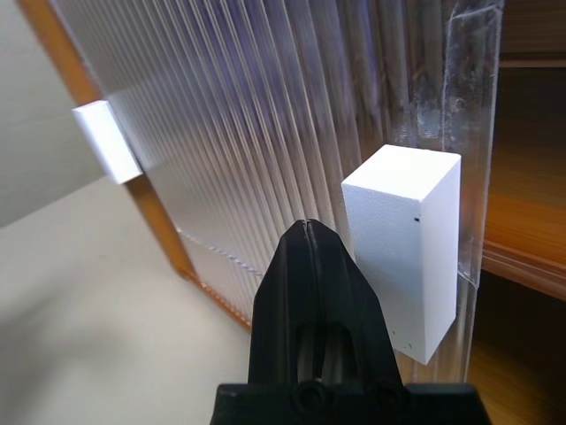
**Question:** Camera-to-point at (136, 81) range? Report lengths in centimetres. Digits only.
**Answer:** 19.5

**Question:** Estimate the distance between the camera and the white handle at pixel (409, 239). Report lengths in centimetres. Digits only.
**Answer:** 8.2

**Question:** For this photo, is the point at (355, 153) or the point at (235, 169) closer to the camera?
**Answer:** point at (355, 153)

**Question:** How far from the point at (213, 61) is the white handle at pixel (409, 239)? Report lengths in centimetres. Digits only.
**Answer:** 10.7

